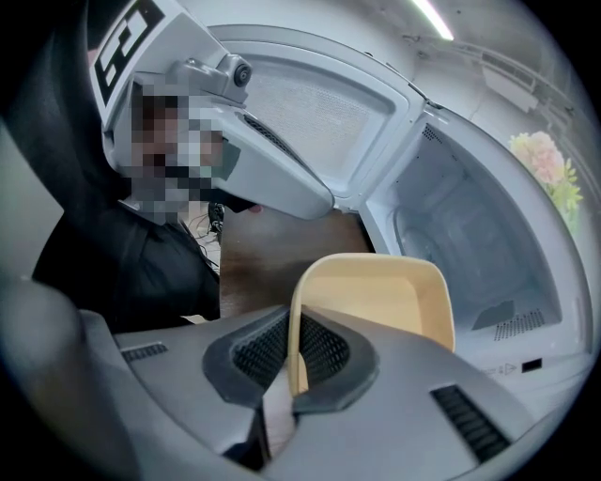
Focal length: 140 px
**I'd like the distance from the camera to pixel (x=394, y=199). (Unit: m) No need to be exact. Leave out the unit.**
0.28

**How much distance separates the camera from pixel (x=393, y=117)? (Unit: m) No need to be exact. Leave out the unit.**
0.14

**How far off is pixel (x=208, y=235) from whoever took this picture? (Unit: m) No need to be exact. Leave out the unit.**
1.02

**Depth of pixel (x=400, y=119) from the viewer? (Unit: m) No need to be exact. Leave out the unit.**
0.14

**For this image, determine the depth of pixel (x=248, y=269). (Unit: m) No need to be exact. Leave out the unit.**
0.18

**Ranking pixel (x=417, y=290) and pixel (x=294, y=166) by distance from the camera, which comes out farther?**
pixel (x=417, y=290)

